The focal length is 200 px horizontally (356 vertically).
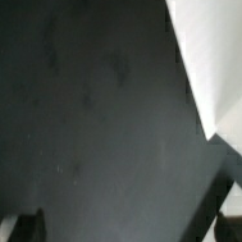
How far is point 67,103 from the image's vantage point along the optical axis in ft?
0.54

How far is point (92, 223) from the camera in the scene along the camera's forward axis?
0.597 feet

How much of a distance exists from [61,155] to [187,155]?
0.11 meters

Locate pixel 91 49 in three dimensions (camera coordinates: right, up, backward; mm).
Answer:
(-24, 32, -161)

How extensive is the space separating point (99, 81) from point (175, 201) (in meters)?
0.10

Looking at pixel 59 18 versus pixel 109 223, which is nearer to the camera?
pixel 59 18

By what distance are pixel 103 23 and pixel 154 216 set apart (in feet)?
0.36

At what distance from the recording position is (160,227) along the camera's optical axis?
19.2 cm

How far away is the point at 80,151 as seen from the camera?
17.1cm

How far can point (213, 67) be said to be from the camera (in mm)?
177

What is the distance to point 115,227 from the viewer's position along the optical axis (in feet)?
0.61

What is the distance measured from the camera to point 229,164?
19.3 cm

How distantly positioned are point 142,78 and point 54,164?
0.09 m

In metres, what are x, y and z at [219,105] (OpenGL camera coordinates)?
(0.087, 0.008, -0.182)

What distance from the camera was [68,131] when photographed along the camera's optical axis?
0.17m

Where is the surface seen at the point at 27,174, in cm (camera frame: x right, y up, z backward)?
(-7.8, -2.5, -16.7)

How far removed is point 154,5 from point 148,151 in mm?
70

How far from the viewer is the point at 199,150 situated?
18.7 cm

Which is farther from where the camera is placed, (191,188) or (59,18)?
(191,188)

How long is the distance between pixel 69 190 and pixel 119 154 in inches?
1.84
